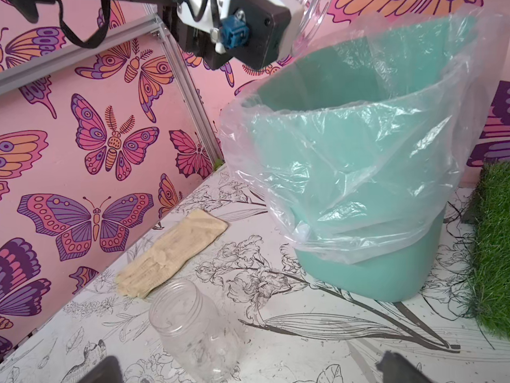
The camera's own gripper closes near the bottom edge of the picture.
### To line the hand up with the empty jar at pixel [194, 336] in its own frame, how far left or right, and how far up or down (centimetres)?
Left: 6.4 centimetres, down: 15.3 centimetres

